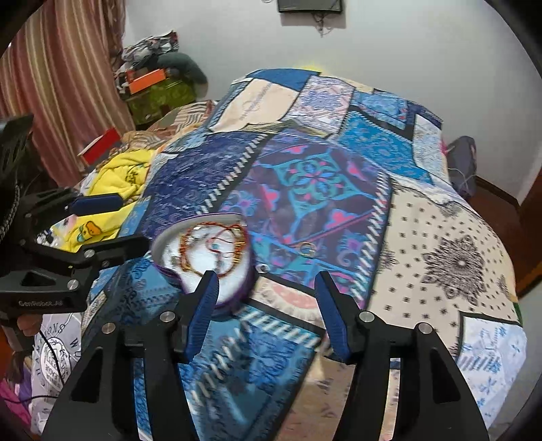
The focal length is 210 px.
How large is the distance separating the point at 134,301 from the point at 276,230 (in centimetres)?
17.8

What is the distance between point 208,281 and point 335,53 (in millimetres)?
1480

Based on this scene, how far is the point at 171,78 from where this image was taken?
1220mm

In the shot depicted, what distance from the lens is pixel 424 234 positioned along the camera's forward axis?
0.210 metres

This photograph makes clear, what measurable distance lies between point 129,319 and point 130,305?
0.050 ft

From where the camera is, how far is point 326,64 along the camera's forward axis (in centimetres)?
103.3

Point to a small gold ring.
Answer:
[307, 248]

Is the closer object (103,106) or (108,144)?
(108,144)

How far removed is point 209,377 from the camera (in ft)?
0.436

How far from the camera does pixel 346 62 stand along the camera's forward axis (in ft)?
3.167

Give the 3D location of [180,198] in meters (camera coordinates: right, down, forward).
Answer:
(-0.116, -0.036, 0.275)

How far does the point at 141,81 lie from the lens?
41.34 inches

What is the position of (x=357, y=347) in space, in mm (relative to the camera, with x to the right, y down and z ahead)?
(35, 45, 62)

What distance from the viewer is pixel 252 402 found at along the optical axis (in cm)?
11.9

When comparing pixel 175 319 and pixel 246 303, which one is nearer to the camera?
pixel 175 319

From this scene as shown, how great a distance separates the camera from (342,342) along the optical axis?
67mm

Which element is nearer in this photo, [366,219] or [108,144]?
[366,219]

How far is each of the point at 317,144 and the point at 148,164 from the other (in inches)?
17.49
